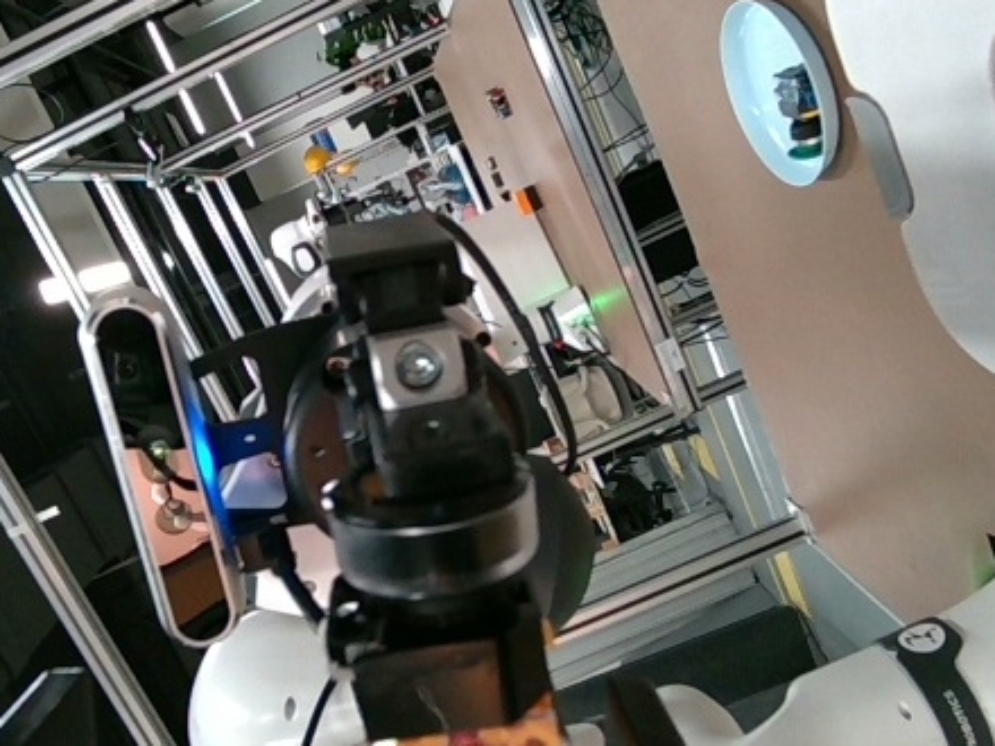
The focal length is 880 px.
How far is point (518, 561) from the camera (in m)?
0.170
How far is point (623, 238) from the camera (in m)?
1.997
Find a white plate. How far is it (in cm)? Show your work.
Location: (763, 37)
Edges: (745, 0), (815, 177)
Size in the image = √((815 − 745)² + (177 − 0)²) = 190 px
Actual size ≈ 17.5 cm
Depth = focal length × actual size ÷ size in the image = 880 × 17.5 ÷ 190 = 81.1 cm
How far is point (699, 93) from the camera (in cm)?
104.8
